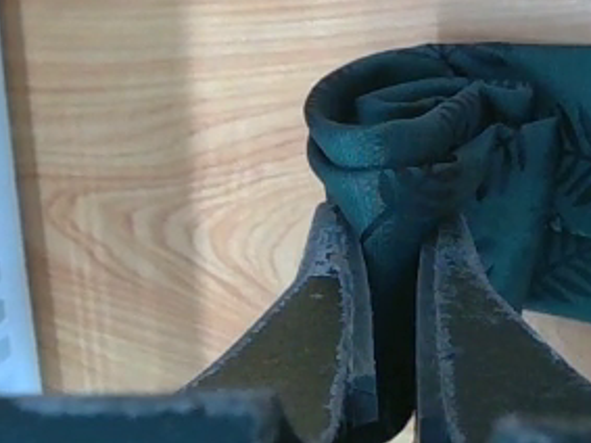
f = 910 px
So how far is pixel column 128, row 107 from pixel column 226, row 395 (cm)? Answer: ~19.3 cm
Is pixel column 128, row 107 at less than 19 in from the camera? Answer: yes
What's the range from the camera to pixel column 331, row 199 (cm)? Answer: ~12.9 cm
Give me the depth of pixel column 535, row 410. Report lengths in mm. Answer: ~75 mm
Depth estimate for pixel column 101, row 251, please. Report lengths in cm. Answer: ~24.5 cm
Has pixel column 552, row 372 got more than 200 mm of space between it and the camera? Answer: no
